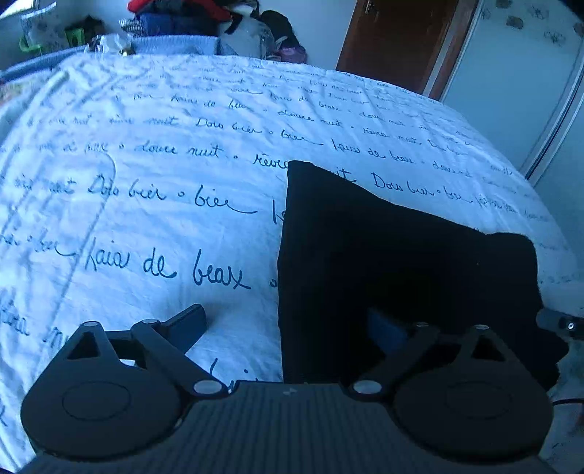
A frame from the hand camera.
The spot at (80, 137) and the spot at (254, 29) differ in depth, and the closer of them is the spot at (80, 137).
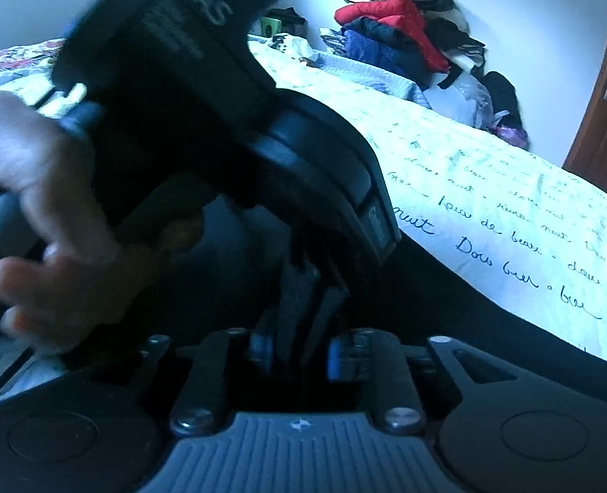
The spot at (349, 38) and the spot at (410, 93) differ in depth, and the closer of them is the spot at (410, 93).
